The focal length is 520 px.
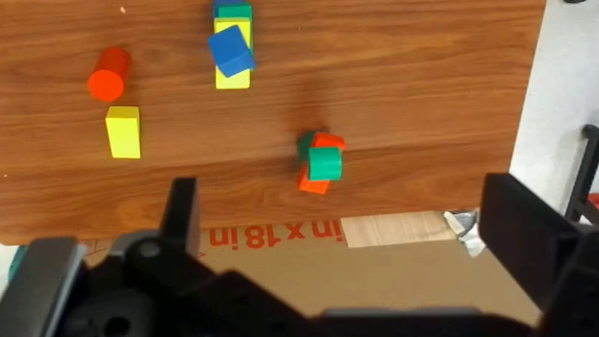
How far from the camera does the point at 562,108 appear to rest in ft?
4.720

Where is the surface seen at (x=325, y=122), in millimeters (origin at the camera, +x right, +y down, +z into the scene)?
(26, -50, 560)

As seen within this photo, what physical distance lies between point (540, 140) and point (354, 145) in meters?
1.089

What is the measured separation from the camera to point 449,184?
2.025 ft

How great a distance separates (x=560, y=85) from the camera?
1.399 metres

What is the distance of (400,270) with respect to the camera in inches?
24.39

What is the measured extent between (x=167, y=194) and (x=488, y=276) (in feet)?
1.247

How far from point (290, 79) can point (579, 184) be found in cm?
129.8

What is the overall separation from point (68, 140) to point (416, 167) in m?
0.381

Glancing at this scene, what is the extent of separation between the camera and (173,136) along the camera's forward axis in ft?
1.792

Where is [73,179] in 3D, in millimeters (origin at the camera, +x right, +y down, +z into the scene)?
(-250, 12, 558)

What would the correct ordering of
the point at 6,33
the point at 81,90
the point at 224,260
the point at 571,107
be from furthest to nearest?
1. the point at 571,107
2. the point at 224,260
3. the point at 81,90
4. the point at 6,33

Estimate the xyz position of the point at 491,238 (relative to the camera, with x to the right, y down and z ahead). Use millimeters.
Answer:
(57, 21, 163)

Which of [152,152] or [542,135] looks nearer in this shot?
[152,152]

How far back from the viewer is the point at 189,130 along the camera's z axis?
1.786 ft

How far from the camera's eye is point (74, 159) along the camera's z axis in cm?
54.5

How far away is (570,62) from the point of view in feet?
4.476

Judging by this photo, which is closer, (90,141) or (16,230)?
(90,141)

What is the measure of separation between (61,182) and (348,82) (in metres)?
0.330

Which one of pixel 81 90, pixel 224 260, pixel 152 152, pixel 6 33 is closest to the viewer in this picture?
pixel 6 33

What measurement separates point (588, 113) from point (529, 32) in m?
1.075

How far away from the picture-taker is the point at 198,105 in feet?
1.736

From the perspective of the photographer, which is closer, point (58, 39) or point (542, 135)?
point (58, 39)
